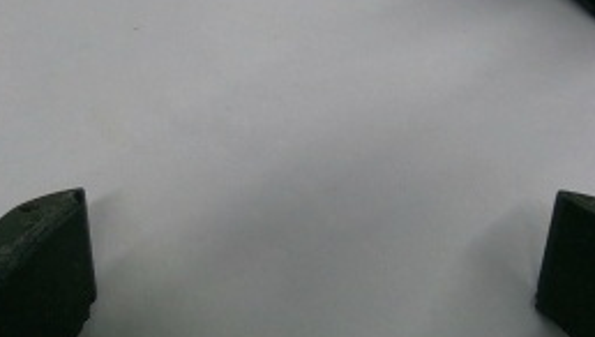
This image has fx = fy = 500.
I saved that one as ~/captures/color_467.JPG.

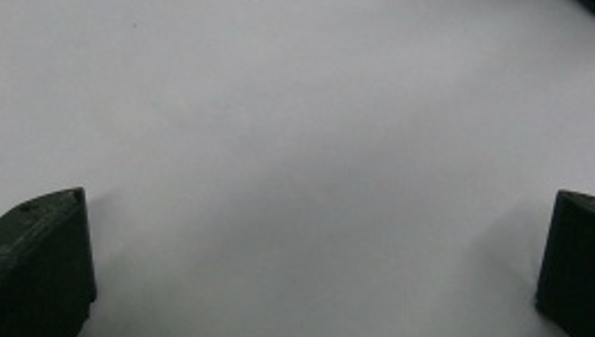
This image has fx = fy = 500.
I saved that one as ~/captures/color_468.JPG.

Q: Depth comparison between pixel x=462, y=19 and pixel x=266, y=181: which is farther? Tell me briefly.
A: Measured from the camera, the farther of pixel x=462, y=19 and pixel x=266, y=181 is pixel x=462, y=19.
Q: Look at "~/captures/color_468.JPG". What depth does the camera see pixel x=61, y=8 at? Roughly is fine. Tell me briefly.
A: Pixel x=61, y=8 has a depth from the camera of 137 mm.
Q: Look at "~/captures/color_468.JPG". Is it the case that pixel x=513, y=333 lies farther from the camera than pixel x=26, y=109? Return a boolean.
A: false
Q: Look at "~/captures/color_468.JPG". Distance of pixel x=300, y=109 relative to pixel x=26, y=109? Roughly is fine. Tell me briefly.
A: The straight-line distance between pixel x=26, y=109 and pixel x=300, y=109 is 68 mm.
